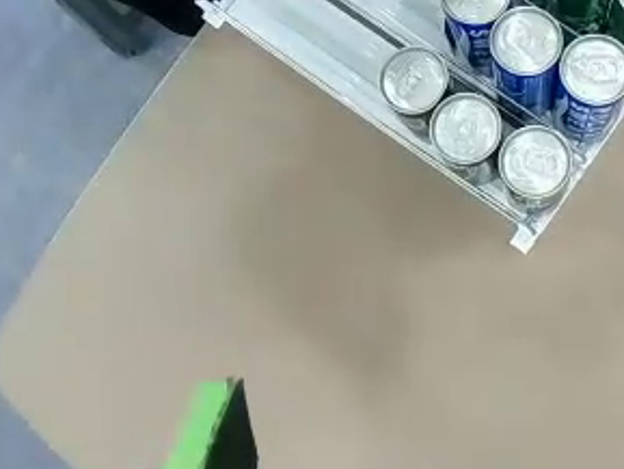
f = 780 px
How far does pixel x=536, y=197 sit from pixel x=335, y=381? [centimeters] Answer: about 25.7 centimeters
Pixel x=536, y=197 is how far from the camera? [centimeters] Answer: about 52.1 centimeters
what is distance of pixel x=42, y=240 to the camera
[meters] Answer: about 1.790 meters
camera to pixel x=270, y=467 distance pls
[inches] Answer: about 27.0 inches
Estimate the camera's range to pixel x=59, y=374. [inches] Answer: about 29.7 inches
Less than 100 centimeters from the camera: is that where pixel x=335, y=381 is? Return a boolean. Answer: true
